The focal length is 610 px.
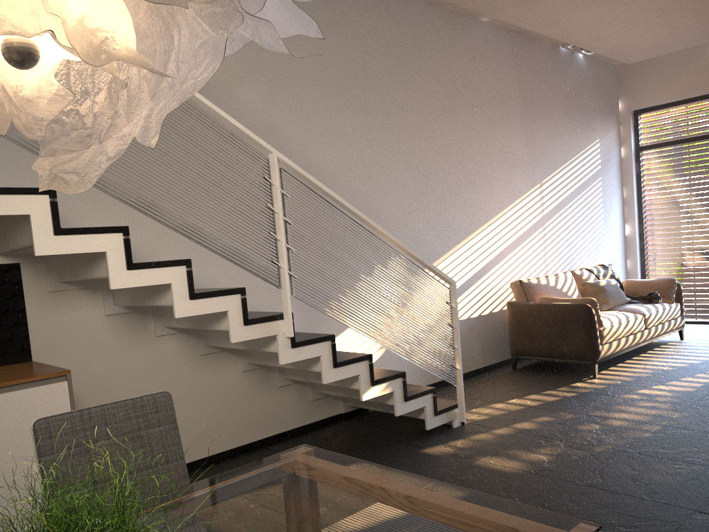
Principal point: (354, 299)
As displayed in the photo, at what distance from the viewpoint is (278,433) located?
446cm

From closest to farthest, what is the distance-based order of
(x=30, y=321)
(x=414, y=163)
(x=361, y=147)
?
(x=30, y=321) < (x=361, y=147) < (x=414, y=163)

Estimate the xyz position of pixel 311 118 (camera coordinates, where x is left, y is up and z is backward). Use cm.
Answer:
(33, 138, -468)

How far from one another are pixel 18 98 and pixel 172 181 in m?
1.82

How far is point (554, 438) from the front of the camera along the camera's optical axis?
13.2 feet

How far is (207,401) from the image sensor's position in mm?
4068

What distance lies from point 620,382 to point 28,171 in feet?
15.7

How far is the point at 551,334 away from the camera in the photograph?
5778 millimetres

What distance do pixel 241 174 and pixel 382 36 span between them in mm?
2739

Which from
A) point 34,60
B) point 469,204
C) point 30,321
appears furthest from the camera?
point 469,204

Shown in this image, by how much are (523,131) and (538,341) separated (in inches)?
94.4

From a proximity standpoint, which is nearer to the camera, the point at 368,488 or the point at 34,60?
the point at 34,60

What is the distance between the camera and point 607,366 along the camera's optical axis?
237 inches

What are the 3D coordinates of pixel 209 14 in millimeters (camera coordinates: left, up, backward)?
(231, 455, -978)

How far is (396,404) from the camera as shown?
401cm

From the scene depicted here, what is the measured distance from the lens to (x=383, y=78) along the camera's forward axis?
17.1 ft

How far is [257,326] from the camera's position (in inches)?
129

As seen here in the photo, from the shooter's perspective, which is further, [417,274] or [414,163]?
[414,163]

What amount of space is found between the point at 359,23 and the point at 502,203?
95.2 inches

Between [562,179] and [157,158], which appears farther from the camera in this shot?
[562,179]

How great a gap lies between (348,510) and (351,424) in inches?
130

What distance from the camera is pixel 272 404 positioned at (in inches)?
174

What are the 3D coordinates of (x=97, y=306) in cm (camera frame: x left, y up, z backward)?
(150, -4, -358)
